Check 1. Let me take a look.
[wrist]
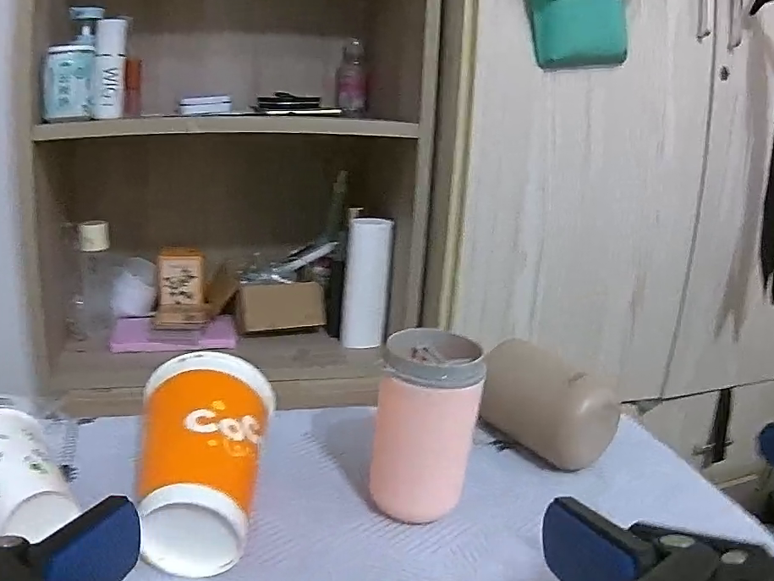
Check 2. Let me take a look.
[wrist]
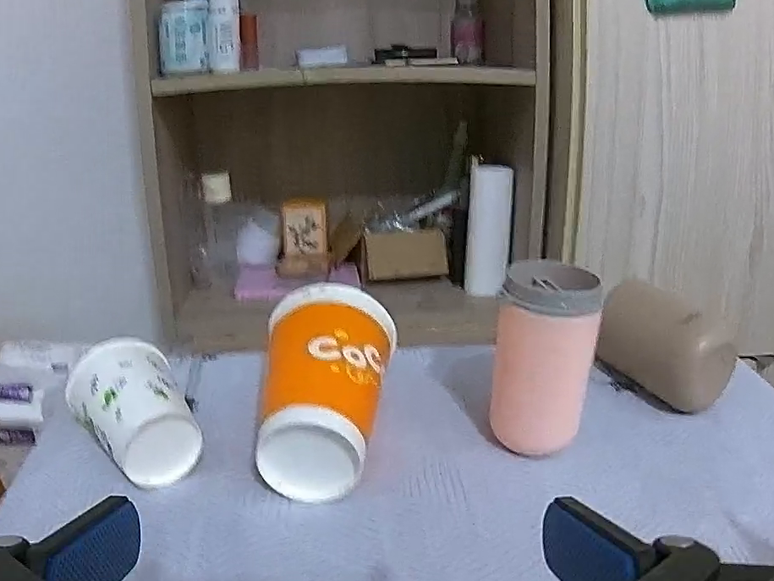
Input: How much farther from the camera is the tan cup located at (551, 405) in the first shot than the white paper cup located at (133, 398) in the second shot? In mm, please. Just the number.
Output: 86
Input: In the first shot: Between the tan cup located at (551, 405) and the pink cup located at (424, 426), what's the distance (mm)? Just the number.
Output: 135
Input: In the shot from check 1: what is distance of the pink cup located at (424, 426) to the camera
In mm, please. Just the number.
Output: 362
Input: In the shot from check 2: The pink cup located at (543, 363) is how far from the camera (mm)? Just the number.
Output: 354
